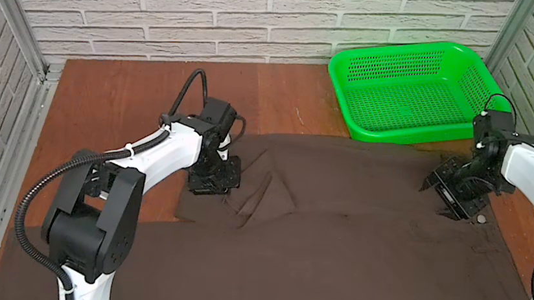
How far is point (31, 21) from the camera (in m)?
1.165
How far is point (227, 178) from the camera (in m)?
0.892
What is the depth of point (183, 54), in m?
1.251
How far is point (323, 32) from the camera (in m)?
1.203
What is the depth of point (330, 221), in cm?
95.7
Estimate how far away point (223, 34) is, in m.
1.201
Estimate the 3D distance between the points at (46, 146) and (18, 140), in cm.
11.4
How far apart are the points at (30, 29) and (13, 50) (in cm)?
6.9
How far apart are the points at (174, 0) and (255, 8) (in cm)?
19.5
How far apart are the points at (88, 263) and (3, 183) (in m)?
0.645
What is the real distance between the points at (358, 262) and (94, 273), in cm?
54.8
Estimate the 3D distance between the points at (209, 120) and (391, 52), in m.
0.644
